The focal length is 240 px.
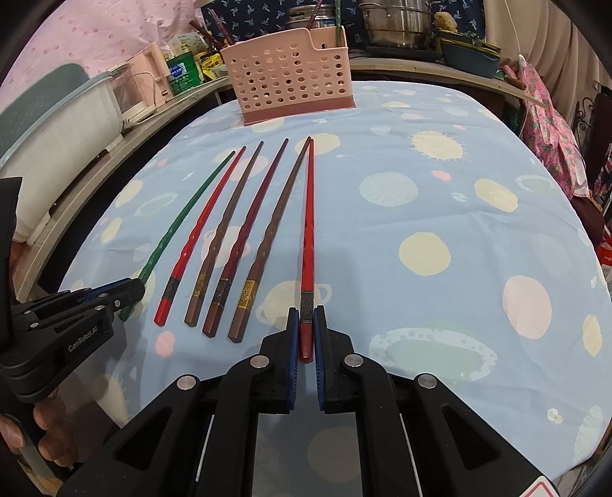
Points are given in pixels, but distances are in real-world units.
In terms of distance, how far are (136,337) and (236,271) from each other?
100 mm

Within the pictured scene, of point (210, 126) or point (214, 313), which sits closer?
point (214, 313)

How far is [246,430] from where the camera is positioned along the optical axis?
0.045 metres

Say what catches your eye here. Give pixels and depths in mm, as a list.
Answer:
- desk [440, 199]: 165 mm

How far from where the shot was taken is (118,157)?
11.94 inches

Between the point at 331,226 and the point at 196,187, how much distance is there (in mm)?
177

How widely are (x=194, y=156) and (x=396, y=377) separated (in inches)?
14.49

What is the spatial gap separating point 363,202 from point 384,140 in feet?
0.371

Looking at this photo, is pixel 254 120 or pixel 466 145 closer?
pixel 466 145

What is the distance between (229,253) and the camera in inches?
6.79

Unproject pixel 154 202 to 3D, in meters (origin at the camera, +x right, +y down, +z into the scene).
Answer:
(-0.198, -0.071, 0.256)

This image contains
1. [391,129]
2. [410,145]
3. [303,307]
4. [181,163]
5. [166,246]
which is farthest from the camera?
[181,163]

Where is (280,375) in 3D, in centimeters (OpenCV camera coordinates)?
(-0.9, 3.9, 7.1)

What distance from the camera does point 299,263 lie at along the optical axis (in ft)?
0.509

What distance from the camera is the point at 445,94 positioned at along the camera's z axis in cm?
34.5

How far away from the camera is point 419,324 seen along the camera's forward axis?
115mm

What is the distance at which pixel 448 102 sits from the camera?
30.9 centimetres

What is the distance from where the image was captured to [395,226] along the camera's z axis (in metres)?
0.158
